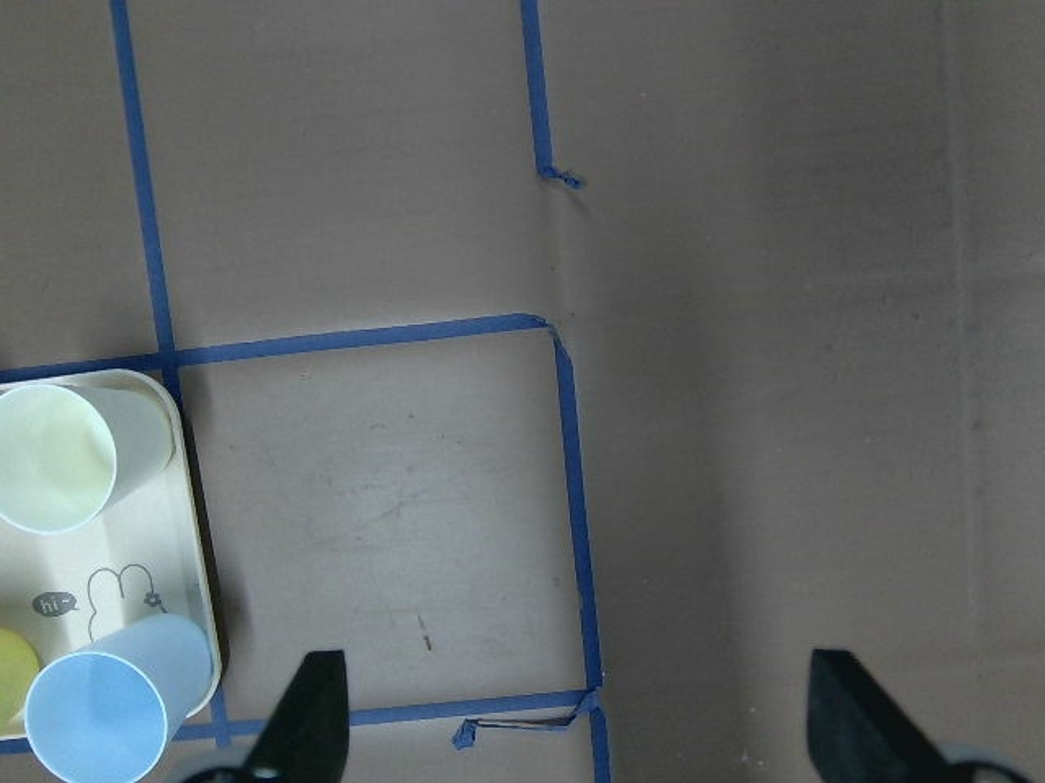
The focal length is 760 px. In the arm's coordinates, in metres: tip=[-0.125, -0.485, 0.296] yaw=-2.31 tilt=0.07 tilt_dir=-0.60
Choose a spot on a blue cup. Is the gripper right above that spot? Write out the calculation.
Blue cup: at (108, 720)
Going straight down, the gripper lands at: (556, 465)
Offset right in the image ≈ -0.269 m
Offset up in the image ≈ -0.143 m
Image right, in the arm's axes = (cos(yaw), sin(yaw)) = (cos(-2.31), sin(-2.31)) = (-0.674, -0.739)
Image up, in the arm's axes = (-sin(yaw), cos(yaw)) = (0.739, -0.674)
Move = offset right * image right + offset up * image up = -0.269 * (-0.674, -0.739) + (-0.143) * (0.739, -0.674) = (0.076, 0.295) m
Goal = tip + move = (-0.125, -0.485) + (0.076, 0.295) = (-0.049, -0.190) m
Distance to move = sqrt(0.076^2 + 0.295^2) = 0.305 m
Lined up (within 0.02 m)? 0.305 >= 0.02, so no
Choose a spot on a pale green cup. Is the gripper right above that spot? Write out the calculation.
Pale green cup: at (56, 459)
Going straight down, the gripper lands at: (556, 465)
Offset right in the image ≈ -0.309 m
Offset up in the image ≈ 0.011 m
Image right, in the arm's axes = (cos(yaw), sin(yaw)) = (cos(-2.31), sin(-2.31)) = (-0.674, -0.739)
Image up, in the arm's axes = (-sin(yaw), cos(yaw)) = (0.739, -0.674)
Move = offset right * image right + offset up * image up = -0.309 * (-0.674, -0.739) + 0.011 * (0.739, -0.674) = (0.216, 0.221) m
Goal = tip + move = (-0.125, -0.485) + (0.216, 0.221) = (0.091, -0.264) m
Distance to move = sqrt(0.216^2 + 0.221^2) = 0.309 m
Lined up (within 0.02 m)? 0.309 >= 0.02, so no
